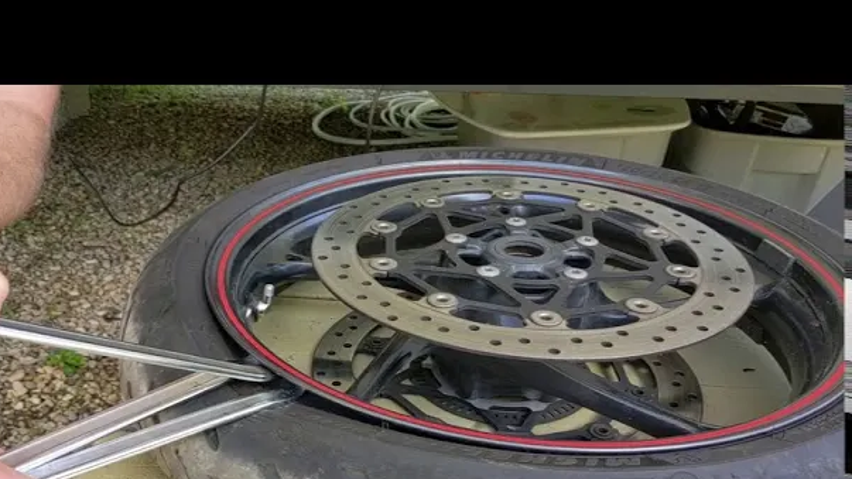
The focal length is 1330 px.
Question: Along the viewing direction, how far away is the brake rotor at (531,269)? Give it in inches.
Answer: 37.3 inches

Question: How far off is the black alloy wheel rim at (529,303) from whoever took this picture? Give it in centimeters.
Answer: 92.0 centimeters

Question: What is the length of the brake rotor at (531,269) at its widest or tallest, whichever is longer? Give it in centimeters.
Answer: 31.7 centimeters

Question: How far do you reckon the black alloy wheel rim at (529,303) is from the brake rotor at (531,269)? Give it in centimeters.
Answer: 3.8 centimeters

